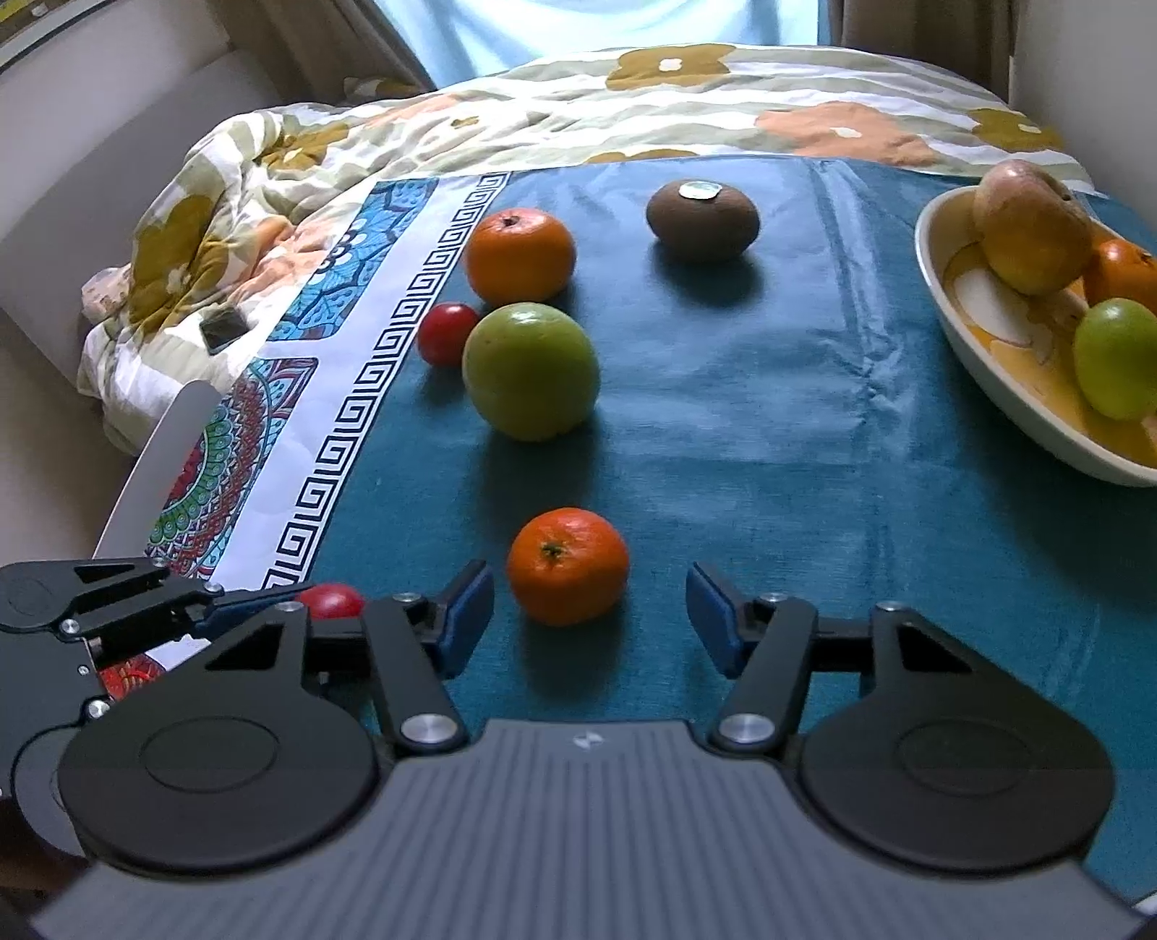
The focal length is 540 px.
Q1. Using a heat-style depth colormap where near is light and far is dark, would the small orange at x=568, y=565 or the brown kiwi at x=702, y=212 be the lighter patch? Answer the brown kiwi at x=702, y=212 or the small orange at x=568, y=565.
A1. the small orange

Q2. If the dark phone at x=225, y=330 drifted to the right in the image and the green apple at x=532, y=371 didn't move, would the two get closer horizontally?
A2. yes

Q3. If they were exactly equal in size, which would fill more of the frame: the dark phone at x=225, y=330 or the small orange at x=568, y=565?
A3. the small orange

